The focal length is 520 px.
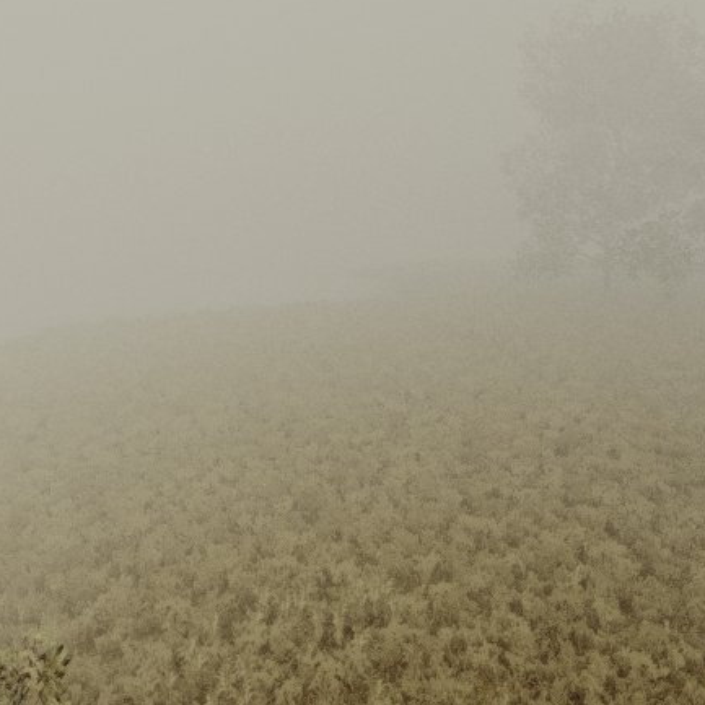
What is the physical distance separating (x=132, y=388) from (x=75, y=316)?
1893 centimetres

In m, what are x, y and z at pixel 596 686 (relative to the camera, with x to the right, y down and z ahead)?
(3.73, 5.04, 8.47)

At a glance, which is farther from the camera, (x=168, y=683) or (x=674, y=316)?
(x=674, y=316)

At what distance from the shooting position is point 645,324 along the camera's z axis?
27434mm

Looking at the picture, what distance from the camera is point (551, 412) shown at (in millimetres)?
17449

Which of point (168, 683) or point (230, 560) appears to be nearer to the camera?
point (168, 683)

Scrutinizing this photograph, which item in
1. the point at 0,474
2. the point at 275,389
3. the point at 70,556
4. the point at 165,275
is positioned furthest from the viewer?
the point at 165,275

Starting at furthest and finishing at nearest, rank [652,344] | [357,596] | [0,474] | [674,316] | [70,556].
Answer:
[674,316], [652,344], [0,474], [70,556], [357,596]

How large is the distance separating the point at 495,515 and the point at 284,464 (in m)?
5.90

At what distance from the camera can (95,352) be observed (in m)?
25.0

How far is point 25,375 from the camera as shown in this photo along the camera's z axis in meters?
22.6

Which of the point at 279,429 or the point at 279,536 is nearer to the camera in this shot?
the point at 279,536

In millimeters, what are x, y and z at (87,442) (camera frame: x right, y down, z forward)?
(-7897, 2603, 15935)

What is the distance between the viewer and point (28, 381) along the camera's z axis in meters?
22.0

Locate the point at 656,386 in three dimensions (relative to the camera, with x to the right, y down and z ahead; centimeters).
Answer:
(1141, 122, 1963)

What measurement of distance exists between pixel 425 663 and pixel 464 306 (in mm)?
25528

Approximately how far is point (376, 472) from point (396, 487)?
1635 millimetres

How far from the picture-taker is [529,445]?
15220mm

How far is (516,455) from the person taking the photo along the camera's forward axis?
15.2 metres

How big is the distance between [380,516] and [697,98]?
3011cm

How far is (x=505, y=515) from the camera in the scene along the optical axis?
12.6 m
